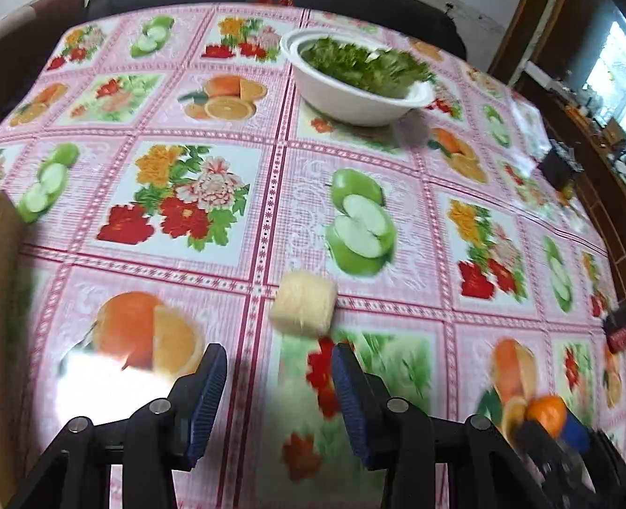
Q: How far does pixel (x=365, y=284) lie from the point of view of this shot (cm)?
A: 16.9 centimetres.
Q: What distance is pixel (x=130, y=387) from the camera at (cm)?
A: 11.0 centimetres.
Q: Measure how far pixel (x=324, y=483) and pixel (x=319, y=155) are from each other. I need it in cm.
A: 21.6 centimetres.
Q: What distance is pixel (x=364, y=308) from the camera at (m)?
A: 0.161 metres.
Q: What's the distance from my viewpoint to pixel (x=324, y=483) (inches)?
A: 4.3 inches.
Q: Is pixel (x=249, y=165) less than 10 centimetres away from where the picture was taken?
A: No.
